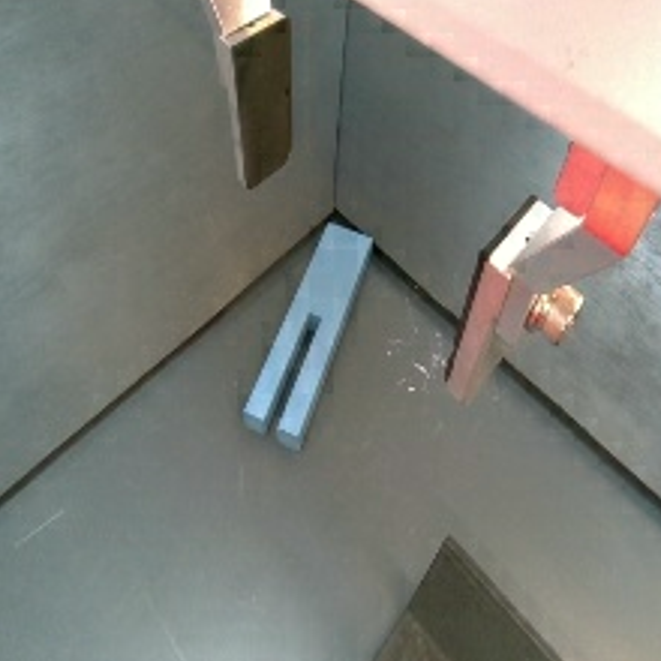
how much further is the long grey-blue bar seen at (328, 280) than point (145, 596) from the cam Depth difference is 9.8 cm.
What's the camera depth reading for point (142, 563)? The depth is 27.4 cm.
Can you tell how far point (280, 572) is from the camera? The depth is 27.4 cm.
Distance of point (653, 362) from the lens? It's 29.4 cm away.
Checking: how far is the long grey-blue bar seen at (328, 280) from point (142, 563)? Roughly 19.4 cm in a straight line.
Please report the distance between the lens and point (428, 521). I'd say 29.0 cm.
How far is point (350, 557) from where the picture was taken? Maybe 27.9 cm.
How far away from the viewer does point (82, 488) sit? 29.6 cm or so.
